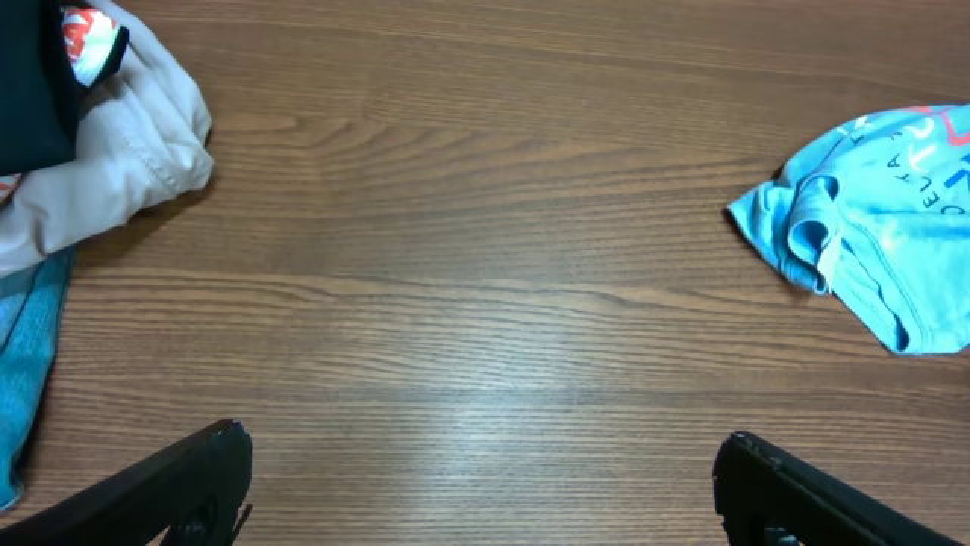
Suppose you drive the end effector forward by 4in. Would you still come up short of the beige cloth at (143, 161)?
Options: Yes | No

Yes

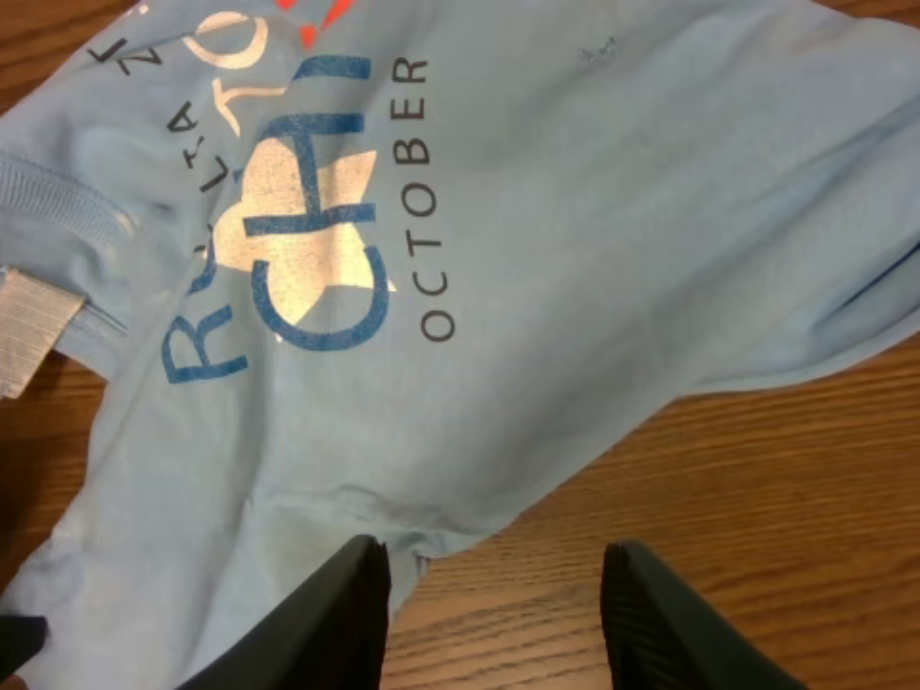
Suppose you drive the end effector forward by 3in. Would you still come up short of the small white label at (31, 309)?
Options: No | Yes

Yes

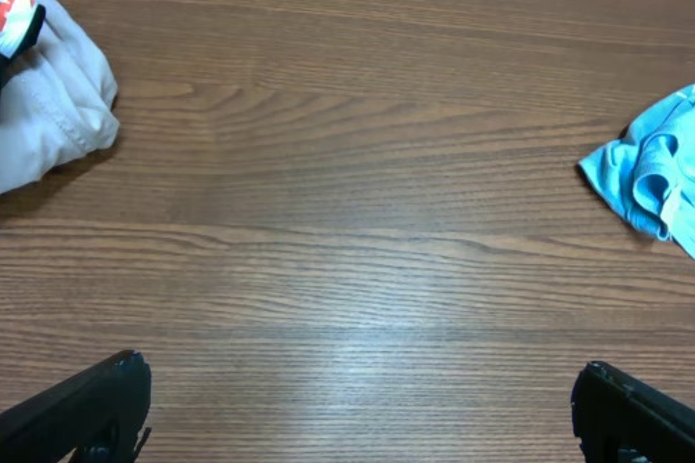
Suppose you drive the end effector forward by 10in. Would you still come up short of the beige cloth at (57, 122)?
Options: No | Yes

No

